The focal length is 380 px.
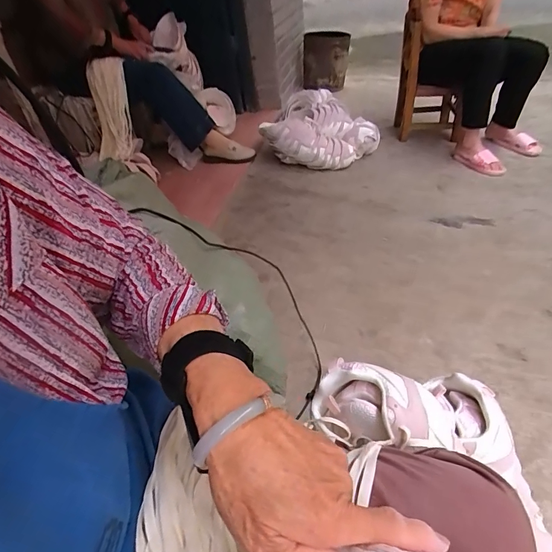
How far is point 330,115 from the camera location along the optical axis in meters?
1.814

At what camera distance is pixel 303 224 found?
53.78 inches

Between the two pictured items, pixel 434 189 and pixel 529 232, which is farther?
pixel 434 189

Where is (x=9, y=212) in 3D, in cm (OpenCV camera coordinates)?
(-13.0, -3.1, 18.9)

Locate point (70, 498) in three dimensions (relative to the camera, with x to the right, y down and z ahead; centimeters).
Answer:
(-11.8, 12.8, 22.1)

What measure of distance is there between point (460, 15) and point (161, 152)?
56.03 inches

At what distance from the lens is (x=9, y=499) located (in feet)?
0.614

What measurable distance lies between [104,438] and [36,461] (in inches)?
2.22

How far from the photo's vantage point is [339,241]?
1.277 metres

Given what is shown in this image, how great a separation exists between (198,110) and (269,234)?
2.700 feet

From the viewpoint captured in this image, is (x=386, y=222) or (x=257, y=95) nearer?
(x=386, y=222)

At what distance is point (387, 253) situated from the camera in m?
1.210

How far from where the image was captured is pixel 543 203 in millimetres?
1381

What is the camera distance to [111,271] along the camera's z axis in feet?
0.947

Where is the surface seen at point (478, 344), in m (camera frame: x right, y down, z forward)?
(0.494, 0.168, 0.934)

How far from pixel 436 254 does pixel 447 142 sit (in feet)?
2.863

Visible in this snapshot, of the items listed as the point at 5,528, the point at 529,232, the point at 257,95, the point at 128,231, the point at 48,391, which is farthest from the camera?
the point at 257,95

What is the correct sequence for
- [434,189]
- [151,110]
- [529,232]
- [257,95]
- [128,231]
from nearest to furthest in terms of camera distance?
[128,231], [529,232], [434,189], [151,110], [257,95]

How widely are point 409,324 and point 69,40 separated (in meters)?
1.595

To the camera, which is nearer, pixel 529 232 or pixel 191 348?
pixel 191 348

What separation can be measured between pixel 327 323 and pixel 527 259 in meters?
0.656

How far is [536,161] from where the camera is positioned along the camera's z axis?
1.656 meters

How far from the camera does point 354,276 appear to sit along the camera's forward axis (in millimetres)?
1143
